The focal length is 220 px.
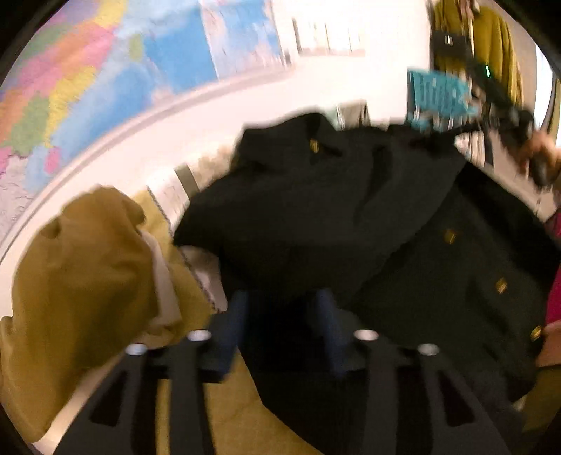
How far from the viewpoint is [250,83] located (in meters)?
0.30

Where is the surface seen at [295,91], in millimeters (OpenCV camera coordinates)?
(34, -299, 360)

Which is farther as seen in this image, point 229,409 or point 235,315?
point 229,409

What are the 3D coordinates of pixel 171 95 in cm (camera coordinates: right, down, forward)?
(-15.9, -21.3, 23.9)

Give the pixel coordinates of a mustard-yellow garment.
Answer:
[81, 280]

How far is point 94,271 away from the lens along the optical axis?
0.09 m

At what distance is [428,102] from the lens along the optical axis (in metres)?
0.56

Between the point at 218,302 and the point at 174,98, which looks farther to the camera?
the point at 174,98

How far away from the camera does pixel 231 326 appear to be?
0.08 metres

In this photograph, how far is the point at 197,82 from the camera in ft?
0.82

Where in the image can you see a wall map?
(105,80)

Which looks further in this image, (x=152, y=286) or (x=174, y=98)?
(x=174, y=98)

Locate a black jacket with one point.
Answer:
(332,216)

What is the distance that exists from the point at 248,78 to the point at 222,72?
0.162 feet

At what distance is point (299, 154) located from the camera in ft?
0.96

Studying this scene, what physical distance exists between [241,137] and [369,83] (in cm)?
45.1

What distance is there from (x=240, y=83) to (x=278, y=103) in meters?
0.09

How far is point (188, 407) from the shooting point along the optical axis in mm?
41

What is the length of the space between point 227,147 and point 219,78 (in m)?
0.13

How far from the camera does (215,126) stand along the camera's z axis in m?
0.32
